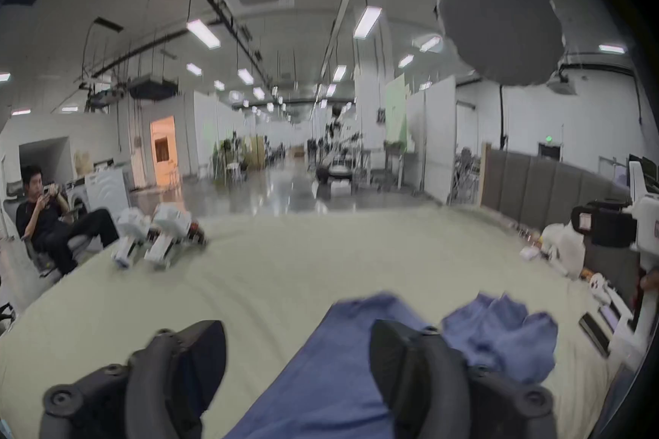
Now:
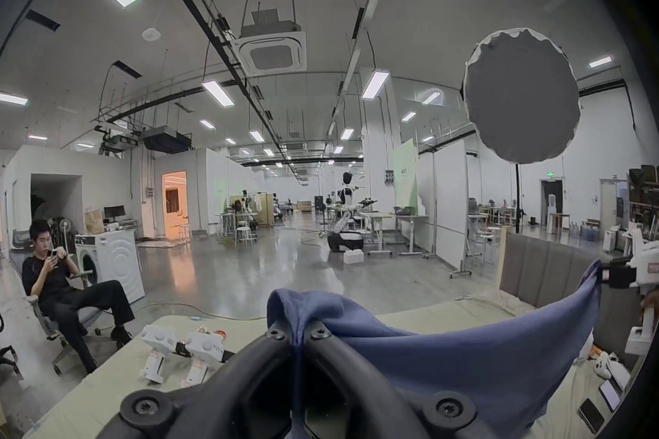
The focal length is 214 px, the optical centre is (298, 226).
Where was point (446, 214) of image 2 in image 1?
[435, 149]
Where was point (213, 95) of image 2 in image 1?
[199, 37]
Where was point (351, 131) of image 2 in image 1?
[344, 70]
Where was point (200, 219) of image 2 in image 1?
[190, 163]
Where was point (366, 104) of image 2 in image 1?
[359, 43]
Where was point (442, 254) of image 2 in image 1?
[430, 190]
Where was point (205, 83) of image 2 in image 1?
[189, 24]
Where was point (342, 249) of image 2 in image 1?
[330, 181]
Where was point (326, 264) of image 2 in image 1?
[316, 198]
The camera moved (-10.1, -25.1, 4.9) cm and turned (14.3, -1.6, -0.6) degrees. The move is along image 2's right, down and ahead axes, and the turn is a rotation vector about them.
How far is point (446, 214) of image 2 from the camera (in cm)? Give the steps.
In image 1: (435, 149)
Lens distortion: too large to triangulate
Estimated depth ≈ 267.7 cm
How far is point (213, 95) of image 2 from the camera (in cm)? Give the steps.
In image 1: (199, 37)
Lens distortion: too large to triangulate
Estimated depth ≈ 364.6 cm
